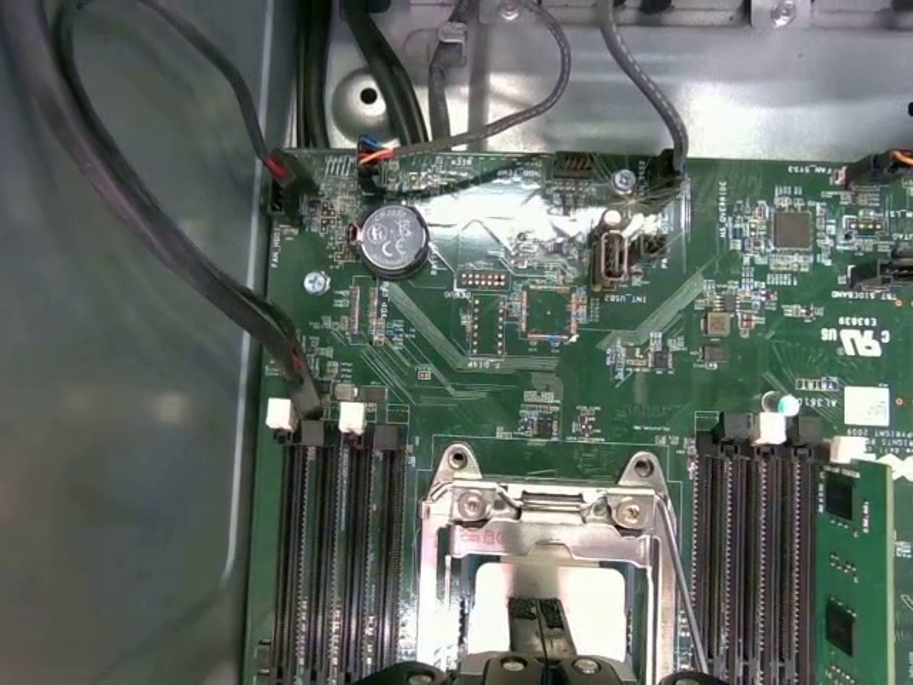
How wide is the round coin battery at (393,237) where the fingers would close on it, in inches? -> 0.8 inches
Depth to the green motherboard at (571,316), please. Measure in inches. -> 6.8 inches
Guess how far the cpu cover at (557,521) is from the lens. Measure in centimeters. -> 16.4 centimeters
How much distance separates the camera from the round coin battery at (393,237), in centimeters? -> 17.1 centimeters
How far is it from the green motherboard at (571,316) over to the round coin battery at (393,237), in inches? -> 2.3 inches
